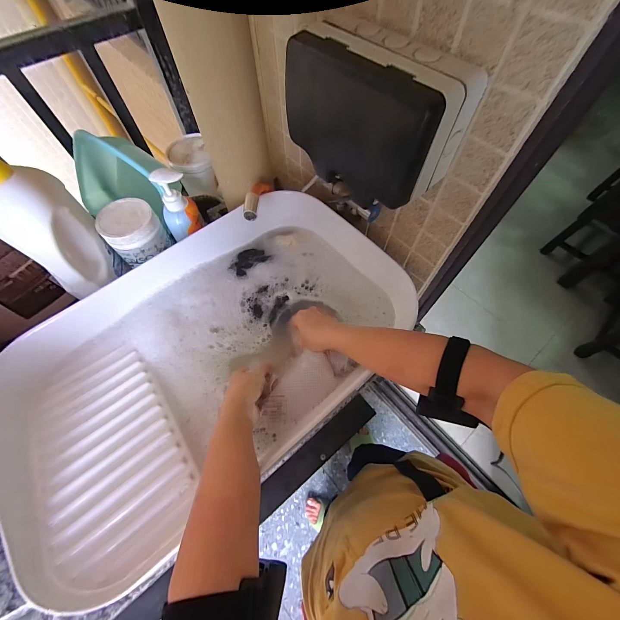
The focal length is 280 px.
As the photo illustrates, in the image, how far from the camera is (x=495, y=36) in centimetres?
24.9

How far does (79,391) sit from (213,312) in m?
0.234

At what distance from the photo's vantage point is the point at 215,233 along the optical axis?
1.775ft

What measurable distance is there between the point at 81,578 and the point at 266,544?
3.521 feet

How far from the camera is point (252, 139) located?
478mm

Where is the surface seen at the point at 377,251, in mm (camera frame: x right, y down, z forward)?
(117, -102, 493)

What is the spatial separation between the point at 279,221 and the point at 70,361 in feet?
1.440

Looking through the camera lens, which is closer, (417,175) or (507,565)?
(507,565)

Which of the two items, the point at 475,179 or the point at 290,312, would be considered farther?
the point at 290,312

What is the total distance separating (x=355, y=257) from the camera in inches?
20.96

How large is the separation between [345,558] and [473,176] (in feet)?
1.737

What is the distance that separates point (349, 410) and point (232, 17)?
0.665m

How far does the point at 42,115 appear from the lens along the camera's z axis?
527 mm

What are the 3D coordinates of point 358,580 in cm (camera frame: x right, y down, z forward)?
(5.3, 30.0, 31.3)

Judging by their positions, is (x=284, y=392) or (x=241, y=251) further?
(x=241, y=251)

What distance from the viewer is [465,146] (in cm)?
32.4

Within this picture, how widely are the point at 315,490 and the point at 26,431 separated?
3.620ft

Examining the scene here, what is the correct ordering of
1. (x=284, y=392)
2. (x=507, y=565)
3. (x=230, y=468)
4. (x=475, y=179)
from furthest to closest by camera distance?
(x=284, y=392) > (x=475, y=179) > (x=230, y=468) > (x=507, y=565)

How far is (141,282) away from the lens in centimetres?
50.0

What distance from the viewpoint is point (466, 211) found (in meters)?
0.373

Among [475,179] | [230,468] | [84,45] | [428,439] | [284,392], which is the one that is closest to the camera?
[230,468]

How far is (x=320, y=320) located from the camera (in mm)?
422

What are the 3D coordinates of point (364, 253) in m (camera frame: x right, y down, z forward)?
(0.099, -0.103, 0.515)
